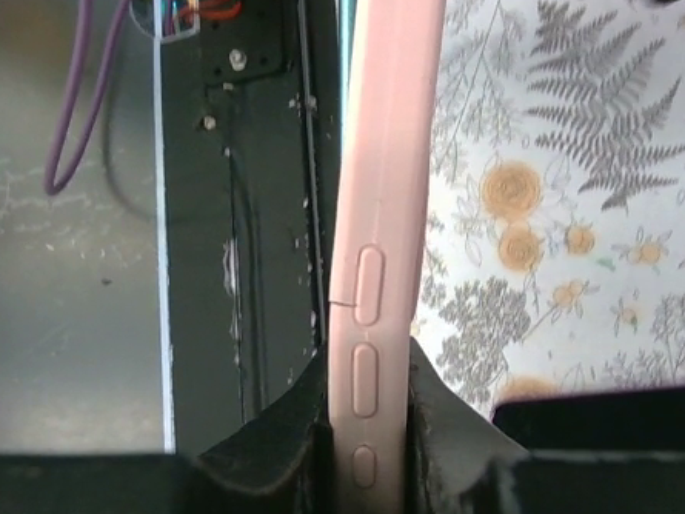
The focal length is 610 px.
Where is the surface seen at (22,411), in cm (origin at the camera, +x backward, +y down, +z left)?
(-50.9, 12.9, 26.7)

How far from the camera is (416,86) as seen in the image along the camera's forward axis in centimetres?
8.1

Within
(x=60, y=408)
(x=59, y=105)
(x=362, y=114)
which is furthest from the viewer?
(x=59, y=105)

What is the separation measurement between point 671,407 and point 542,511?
38.1 cm

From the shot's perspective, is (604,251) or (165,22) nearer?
(604,251)

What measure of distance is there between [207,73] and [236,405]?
26.2 cm

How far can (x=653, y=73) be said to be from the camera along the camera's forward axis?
390 mm

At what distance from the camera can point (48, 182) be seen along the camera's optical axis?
1.753 feet

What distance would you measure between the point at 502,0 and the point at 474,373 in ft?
0.869

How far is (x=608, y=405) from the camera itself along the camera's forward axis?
1.191ft

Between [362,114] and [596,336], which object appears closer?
[362,114]

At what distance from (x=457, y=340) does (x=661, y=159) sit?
7.00 inches

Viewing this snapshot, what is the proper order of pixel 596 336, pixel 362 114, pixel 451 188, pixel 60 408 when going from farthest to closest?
pixel 60 408
pixel 451 188
pixel 596 336
pixel 362 114

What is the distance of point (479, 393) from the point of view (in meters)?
0.397

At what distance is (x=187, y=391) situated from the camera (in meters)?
0.463

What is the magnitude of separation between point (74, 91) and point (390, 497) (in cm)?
53.5

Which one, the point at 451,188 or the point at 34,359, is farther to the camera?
the point at 34,359

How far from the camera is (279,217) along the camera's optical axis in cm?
46.1

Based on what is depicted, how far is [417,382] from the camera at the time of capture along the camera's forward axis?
107 mm

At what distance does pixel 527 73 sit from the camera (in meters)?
0.417

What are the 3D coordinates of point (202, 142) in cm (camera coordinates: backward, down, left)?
(-48.9, -9.1, 11.1)

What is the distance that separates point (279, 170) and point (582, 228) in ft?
0.738

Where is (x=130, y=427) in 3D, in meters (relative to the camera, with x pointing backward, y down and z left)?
(-0.475, 0.133, 0.166)
